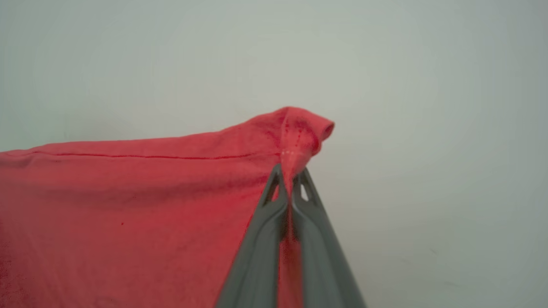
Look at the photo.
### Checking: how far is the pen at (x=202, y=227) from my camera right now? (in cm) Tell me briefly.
I don't see a pen.

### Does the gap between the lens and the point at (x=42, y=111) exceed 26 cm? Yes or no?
Yes.

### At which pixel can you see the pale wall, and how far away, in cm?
(x=440, y=105), 21.3 cm

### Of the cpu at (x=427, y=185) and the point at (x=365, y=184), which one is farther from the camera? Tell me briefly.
I can't tell, because I don't see any cpu.

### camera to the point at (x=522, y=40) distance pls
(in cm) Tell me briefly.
The point at (x=522, y=40) is at a depth of 17.7 cm.

